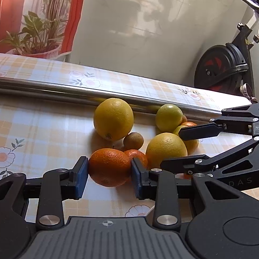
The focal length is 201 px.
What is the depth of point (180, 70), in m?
1.581
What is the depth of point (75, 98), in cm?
31.5
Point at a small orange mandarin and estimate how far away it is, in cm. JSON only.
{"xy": [109, 167], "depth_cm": 14.2}
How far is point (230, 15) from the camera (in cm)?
125.5
